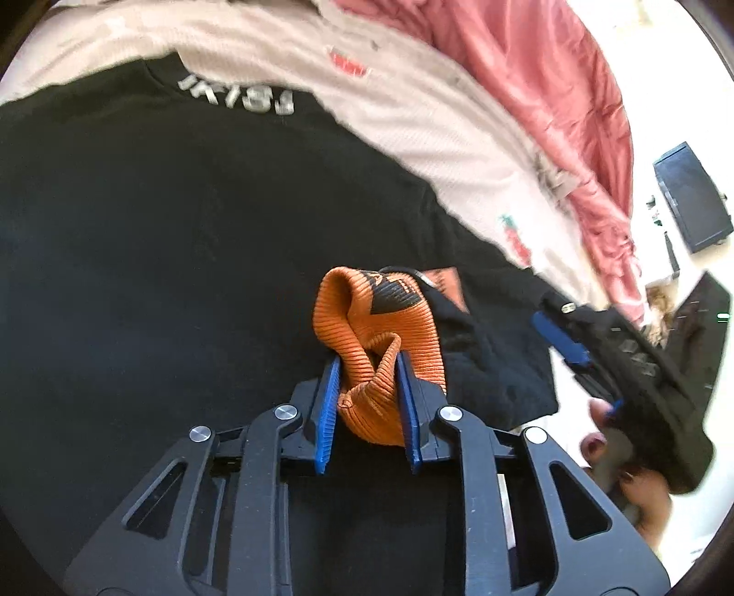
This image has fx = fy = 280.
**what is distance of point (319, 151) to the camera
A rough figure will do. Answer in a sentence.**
From the lens, point (319, 151) is about 0.18 m away.

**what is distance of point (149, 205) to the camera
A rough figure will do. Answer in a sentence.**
From the lens, point (149, 205) is about 0.11 m away.

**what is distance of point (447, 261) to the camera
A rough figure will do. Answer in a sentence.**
From the lens, point (447, 261) is about 0.21 m away.

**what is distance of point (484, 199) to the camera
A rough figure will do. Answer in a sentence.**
From the lens, point (484, 199) is about 0.29 m away.

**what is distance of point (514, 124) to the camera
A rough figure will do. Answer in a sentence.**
From the lens, point (514, 124) is about 0.41 m away.

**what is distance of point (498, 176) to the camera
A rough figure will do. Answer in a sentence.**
From the lens, point (498, 176) is about 0.34 m away.

